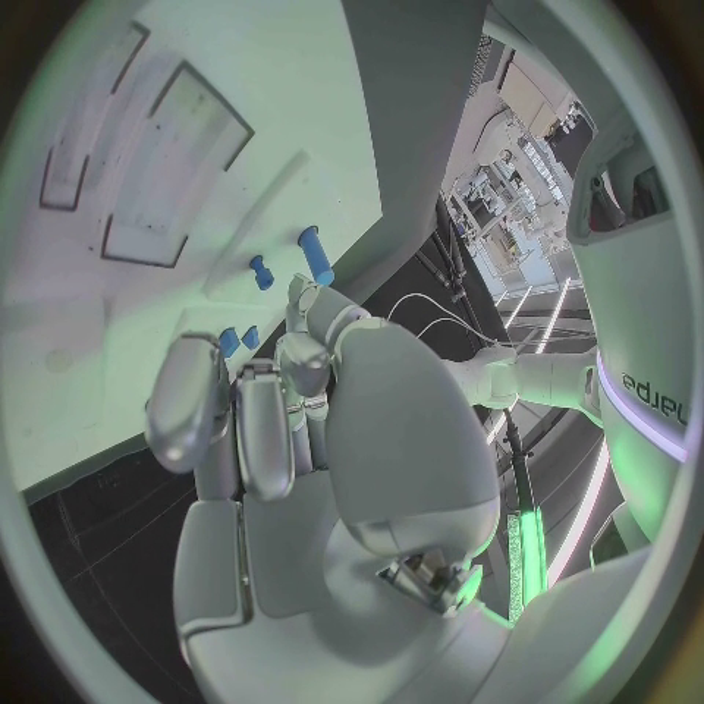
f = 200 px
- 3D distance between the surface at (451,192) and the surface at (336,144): 3287 mm.
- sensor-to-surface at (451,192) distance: 2364 mm.
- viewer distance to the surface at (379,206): 222 mm.
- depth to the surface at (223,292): 147 mm.
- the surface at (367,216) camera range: 224 mm.
